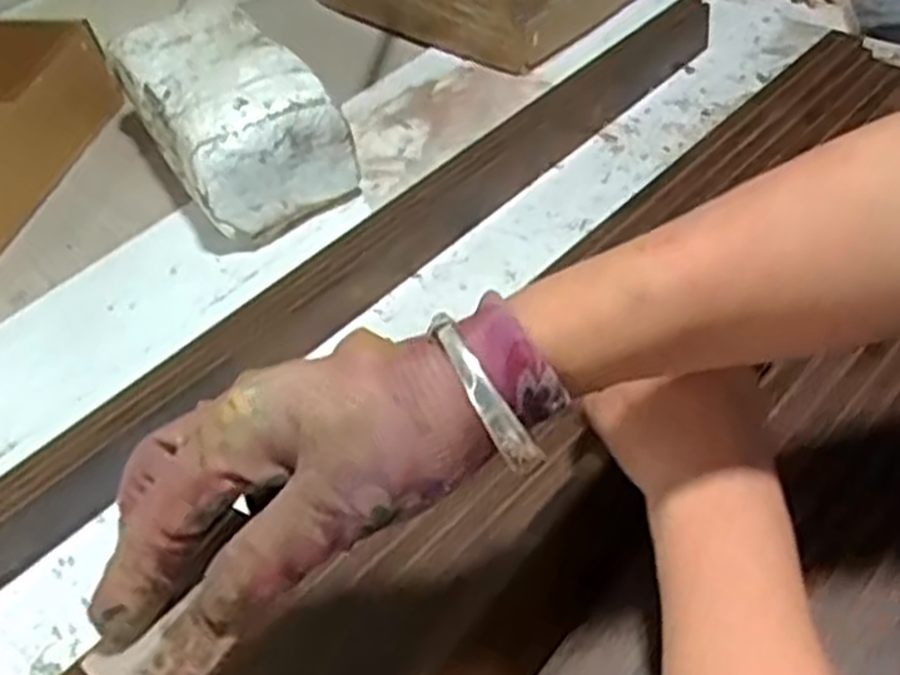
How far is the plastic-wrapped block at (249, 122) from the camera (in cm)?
73.1
